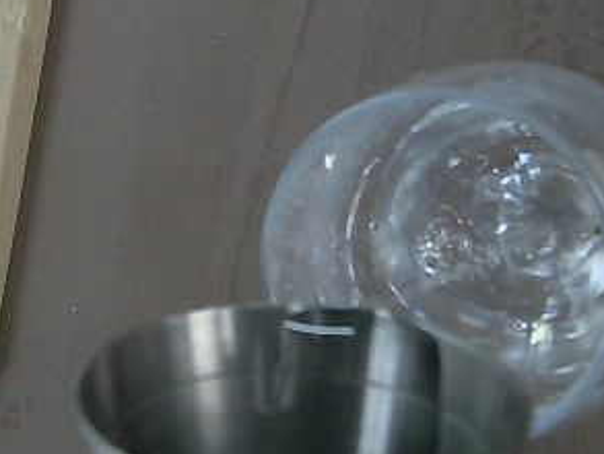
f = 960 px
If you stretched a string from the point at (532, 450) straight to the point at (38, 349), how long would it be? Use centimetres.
22.8

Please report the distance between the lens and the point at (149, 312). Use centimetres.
42.4

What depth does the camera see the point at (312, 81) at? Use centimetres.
38.1

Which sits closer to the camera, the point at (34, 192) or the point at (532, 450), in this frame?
point at (532, 450)

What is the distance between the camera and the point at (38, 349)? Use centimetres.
45.2

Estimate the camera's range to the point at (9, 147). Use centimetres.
43.0

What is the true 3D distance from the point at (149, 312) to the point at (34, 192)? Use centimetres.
8.2

